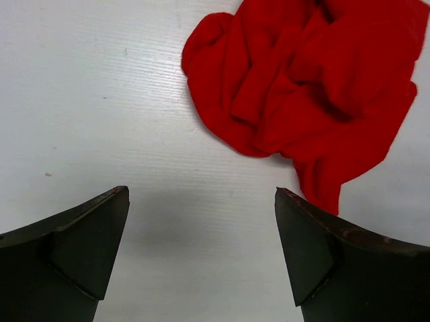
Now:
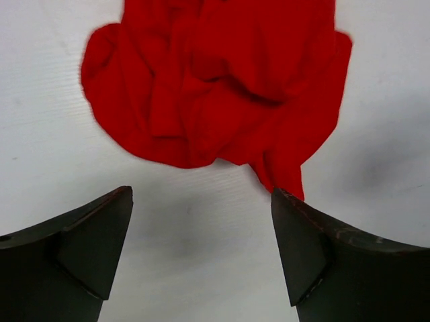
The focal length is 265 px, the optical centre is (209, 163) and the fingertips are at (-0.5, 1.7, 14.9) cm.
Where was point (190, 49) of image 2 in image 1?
[291, 52]
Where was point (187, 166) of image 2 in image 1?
[246, 152]
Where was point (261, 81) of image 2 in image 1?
[344, 95]
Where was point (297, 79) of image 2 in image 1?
[372, 103]
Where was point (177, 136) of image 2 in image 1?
[249, 122]
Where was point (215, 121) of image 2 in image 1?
[288, 119]
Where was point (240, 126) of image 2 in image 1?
[307, 130]
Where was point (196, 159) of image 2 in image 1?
[258, 147]
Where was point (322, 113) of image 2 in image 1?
[375, 144]
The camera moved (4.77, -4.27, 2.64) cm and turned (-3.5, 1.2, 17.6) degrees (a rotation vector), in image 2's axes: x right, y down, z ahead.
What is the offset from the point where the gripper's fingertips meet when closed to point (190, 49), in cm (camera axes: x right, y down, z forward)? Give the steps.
Match in image 1: (291, 52)
Lens distortion: small
Without the rotation = (291, 52) rotated by (3.5, -1.2, -17.6) degrees = (247, 14)
Disparity in x = 247 − 190 = 57 px
Pixels from centre = 247 − 209 = 38 px
Depth = (focal length × move right − pixels from centre × move ahead) ÷ disparity = (265 × 4.77 − 38 × 2.64) ÷ 57 = (1264.05 − 100.32) ÷ 57 = 1163.73 ÷ 57 = 20.4 cm
Right of the camera = (x − centre x) × depth ÷ focal length = (190 − 209) × 20.4 ÷ 265 = -1.5 cm
Down from the camera = (y − centre y) × depth ÷ focal length = (49 − 163) × 20.4 ÷ 265 = -8.8 cm
Offset = (right, down, depth) − fingertips = (-1.5, -8.8, 20.4) − (-0.5, 1.7, 14.9) = (-1.0, -10.5, 5.5) cm
Between the fingers? no
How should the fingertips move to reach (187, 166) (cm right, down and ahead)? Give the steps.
Match in image 1: (246, 152)
Lens distortion: small
Without the rotation = (246, 152) rotated by (3.5, -1.2, -17.6) degrees = (233, 126)
Disparity in x = 233 − 187 = 46 px
Pixels from centre = 233 − 209 = 24 px
Depth = (focal length × move right − pixels from centre × move ahead) ÷ disparity = (265 × 4.77 − 24 × 2.64) ÷ 46 = (1264.05 − 63.36) ÷ 46 = 1200.69 ÷ 46 = 26.1 cm
Right of the camera = (x − centre x) × depth ÷ focal length = (187 − 209) × 26.1 ÷ 265 = -2.2 cm
Down from the camera = (y − centre y) × depth ÷ focal length = (166 − 163) × 26.1 ÷ 265 = 0.3 cm
Offset = (right, down, depth) − fingertips = (-2.2, 0.3, 26.1) − (-0.5, 1.7, 14.9) = (-1.7, -1.4, 11.2) cm
Between the fingers? no
